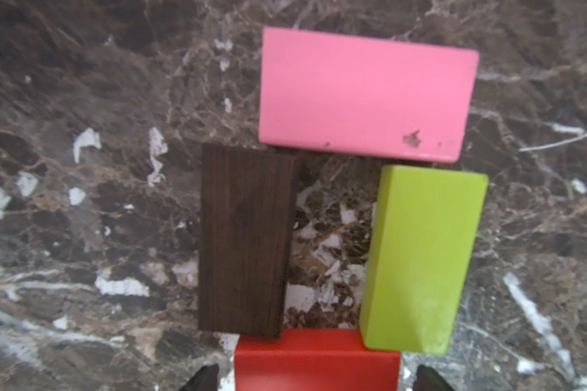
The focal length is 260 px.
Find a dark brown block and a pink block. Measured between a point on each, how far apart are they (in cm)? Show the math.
Dark brown block: pixel (249, 180), depth ≈ 8.0 cm
Pink block: pixel (357, 96), depth ≈ 7.5 cm
Offset across the image ≈ 3.9 cm
Depth offset = 8.0 - 7.5 = 0.5 cm
Total distance = √(offset across the image² + depth offset²) = √(3.9² + 0.5²) = 3.9 cm
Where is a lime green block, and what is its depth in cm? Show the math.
Pixel: (430, 202)
Edge pixels: (407, 351), (435, 169)
Size in the image = √((435 - 407)² + (351 - 169)²) = 184 px
Physical size ≈ 6.0 cm
Depth = focal length × physical size / size in the image = 260 × 6.0 / 184 = 8.5 cm
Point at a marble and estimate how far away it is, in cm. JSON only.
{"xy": [73, 338], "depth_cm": 11.0}
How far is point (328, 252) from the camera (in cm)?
10.2
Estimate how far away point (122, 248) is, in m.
0.101
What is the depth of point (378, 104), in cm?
7.6
